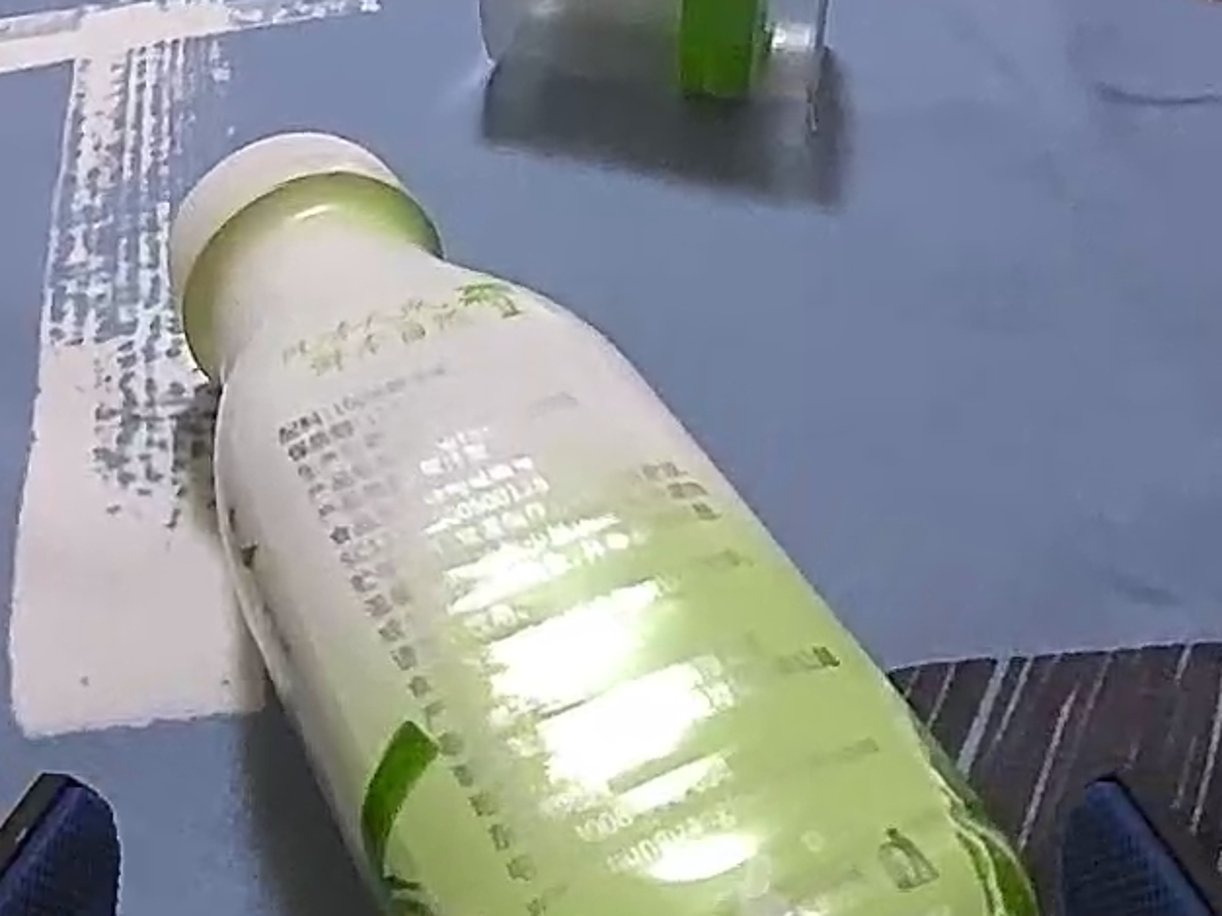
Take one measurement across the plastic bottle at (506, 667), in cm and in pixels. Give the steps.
Physical span ≈ 4.6 cm
Edges: (316, 771), (761, 528)
Span in the image = √((761 - 316)² + (771 - 528)²) = 507 px
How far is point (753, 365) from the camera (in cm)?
19.7
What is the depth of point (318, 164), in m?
0.166
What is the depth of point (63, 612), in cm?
16.4
